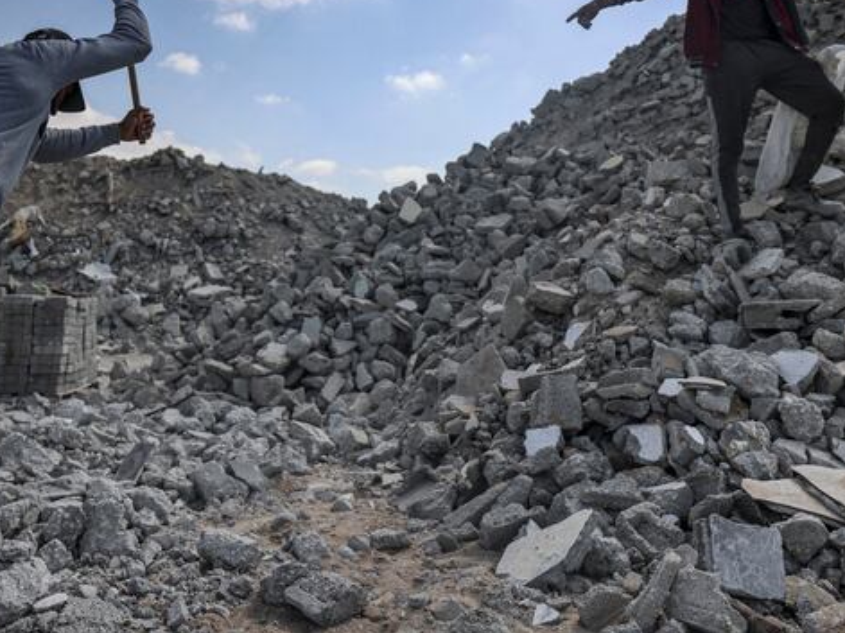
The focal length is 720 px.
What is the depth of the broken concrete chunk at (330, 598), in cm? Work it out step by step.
Edge pixels: (283, 600), (367, 600)
True size ≈ 31.1 cm
Size in pixels = 367 - 283 = 84 px
Depth = focal length × true size / size in pixels = 720 × 31.1 / 84 = 266.6 cm
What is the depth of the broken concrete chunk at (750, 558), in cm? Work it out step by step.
Edge pixels: (745, 523), (745, 597)
True size ≈ 27.2 cm
Size in pixels = 597 - 523 = 74 px
Depth = focal length × true size / size in pixels = 720 × 27.2 / 74 = 264.6 cm
